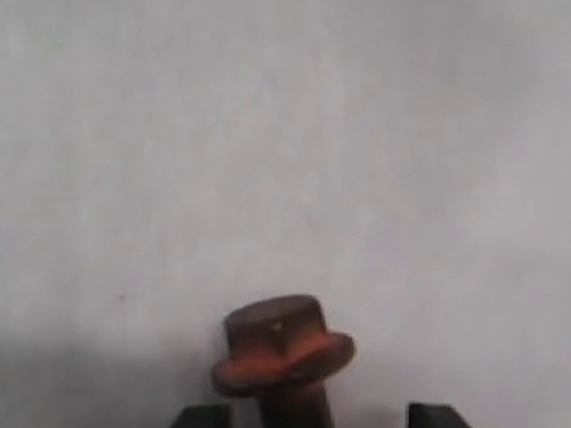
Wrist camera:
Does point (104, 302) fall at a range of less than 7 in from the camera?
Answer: Yes
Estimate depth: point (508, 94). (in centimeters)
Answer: 14.0 cm
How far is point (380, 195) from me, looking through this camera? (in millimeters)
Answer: 130 mm
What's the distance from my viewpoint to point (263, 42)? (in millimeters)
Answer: 123 mm
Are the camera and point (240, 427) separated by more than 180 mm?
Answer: No
